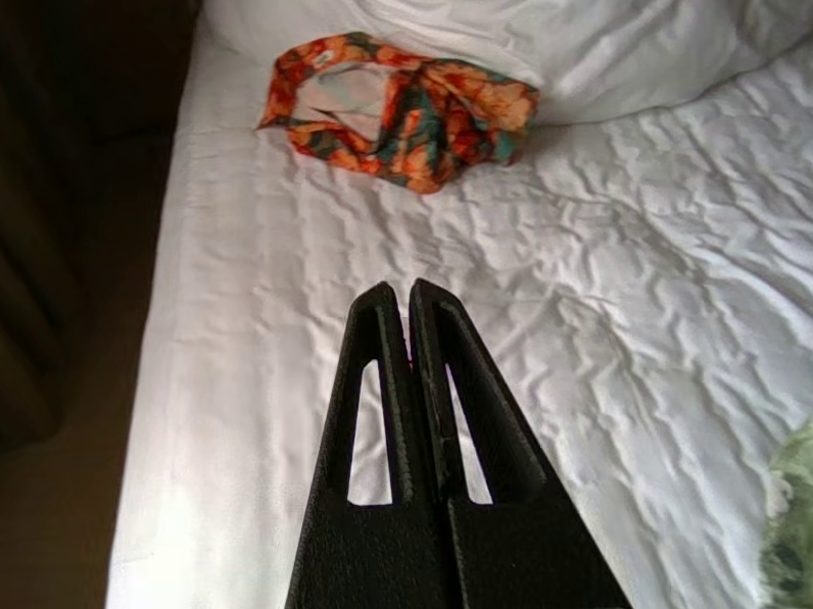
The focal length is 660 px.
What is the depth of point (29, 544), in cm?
137.0
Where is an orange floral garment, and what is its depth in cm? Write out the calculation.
Pixel: (446, 114)
Edge pixels: (375, 176), (415, 55)
Span in the image = √((415 - 375)² + (176 - 55)²) = 127 px
True span ≈ 19.7 cm
Distance from the camera = focal length · true span / span in the image = 660 · 19.7 / 127 = 102.4 cm
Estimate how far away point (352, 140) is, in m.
1.04
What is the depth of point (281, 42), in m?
1.17
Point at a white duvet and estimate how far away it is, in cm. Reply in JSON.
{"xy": [691, 262], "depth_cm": 85.4}
